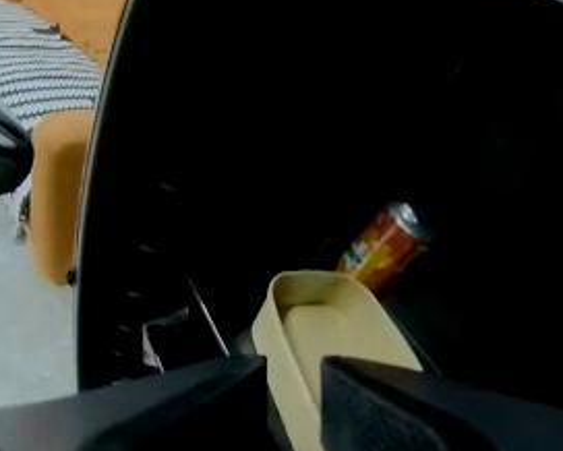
Q: Which object has the greater depth, the can at <379, 245> or the point at <34, 17>?
A: It's the point at <34, 17>.
Q: Of the two, the point at <429, 361> and the point at <102, 23>, which one is farther back?
A: That would be the point at <102, 23>.
Q: quick q: the point at <56, 280> farther from cam than the point at <400, 311>? (Y/N)
A: Y
